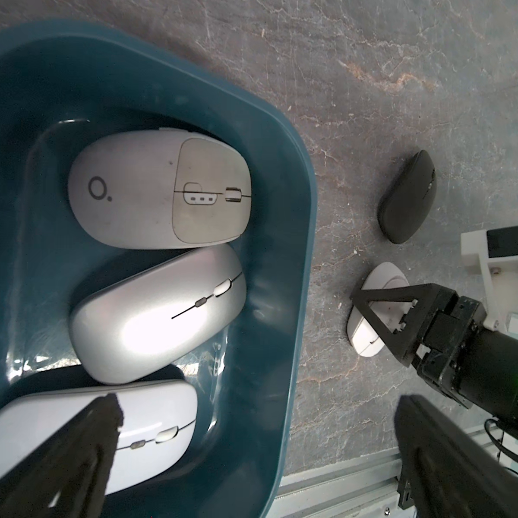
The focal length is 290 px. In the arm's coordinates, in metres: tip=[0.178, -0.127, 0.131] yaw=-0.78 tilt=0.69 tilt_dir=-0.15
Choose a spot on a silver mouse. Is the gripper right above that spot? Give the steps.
Silver mouse: at (141, 322)
Where the gripper would land: (166, 332)
Gap right in the picture ~ -0.013 m
Gap up in the picture ~ 0.008 m
Picture right, in the arm's axes = (cos(yaw), sin(yaw)) = (cos(-0.78), sin(-0.78)) = (0.711, -0.703)
Picture up, in the arm's axes = (-sin(yaw), cos(yaw)) = (0.703, 0.711)
Move = gap right * picture right + gap up * picture up = -0.013 * (0.711, -0.703) + 0.008 * (0.703, 0.711) = (-0.004, 0.015) m
Goal = tip + move = (0.178, -0.127) + (-0.004, 0.015) = (0.174, -0.112) m
Distance to move = sqrt((-0.004)**2 + 0.015**2) = 0.016 m
Lined up (within 0.02 m)? 0.016 < 0.02, so yes
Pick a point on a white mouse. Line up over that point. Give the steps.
White mouse: at (158, 186)
Where the gripper would land: (166, 332)
Gap right in the picture ~ -0.005 m
Gap up in the picture ~ 0.078 m
Picture right, in the arm's axes = (cos(yaw), sin(yaw)) = (cos(-0.78), sin(-0.78)) = (0.711, -0.703)
Picture up, in the arm's axes = (-sin(yaw), cos(yaw)) = (0.703, 0.711)
Move = gap right * picture right + gap up * picture up = -0.005 * (0.711, -0.703) + 0.078 * (0.703, 0.711) = (0.051, 0.059) m
Goal = tip + move = (0.178, -0.127) + (0.051, 0.059) = (0.229, -0.068) m
Distance to move = sqrt(0.051**2 + 0.059**2) = 0.078 m
Lined up already (within 0.02 m)? 0.078 >= 0.02, so no
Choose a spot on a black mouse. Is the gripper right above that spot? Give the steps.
Black mouse: at (405, 203)
Where the gripper would land: (166, 332)
Gap right in the picture ~ 0.261 m
Gap up in the picture ~ 0.078 m
Picture right, in the arm's axes = (cos(yaw), sin(yaw)) = (cos(-0.78), sin(-0.78)) = (0.711, -0.703)
Picture up, in the arm's axes = (-sin(yaw), cos(yaw)) = (0.703, 0.711)
Move = gap right * picture right + gap up * picture up = 0.261 * (0.711, -0.703) + 0.078 * (0.703, 0.711) = (0.240, -0.128) m
Goal = tip + move = (0.178, -0.127) + (0.240, -0.128) = (0.418, -0.255) m
Distance to move = sqrt(0.240**2 + (-0.128)**2) = 0.272 m
Lined up (within 0.02 m)? 0.272 >= 0.02, so no
